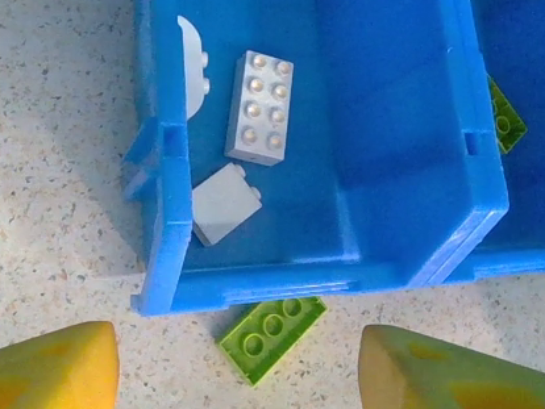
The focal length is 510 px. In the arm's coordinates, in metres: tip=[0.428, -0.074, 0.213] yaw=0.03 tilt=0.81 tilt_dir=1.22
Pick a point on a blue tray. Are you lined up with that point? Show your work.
Blue tray: at (154, 245)
Going straight down, the gripper lands at: (104, 318)
Gap right in the picture ≈ 0.006 m
Gap up in the picture ≈ 0.030 m
Picture right, in the arm's axes = (cos(yaw), sin(yaw)) = (cos(0.03), sin(0.03)) = (1.000, 0.030)
Picture up, in the arm's axes = (-sin(yaw), cos(yaw)) = (-0.030, 1.000)
Move = gap right * picture right + gap up * picture up = 0.006 * (1.000, 0.030) + 0.030 * (-0.030, 1.000) = (0.005, 0.030) m
New position = tip + move = (0.428, -0.074) + (0.005, 0.030) = (0.433, -0.044) m
Length of the move = sqrt(0.005^2 + 0.030^2) = 0.030 m
Lined up (within 0.02 m)? 0.030 >= 0.02, so no
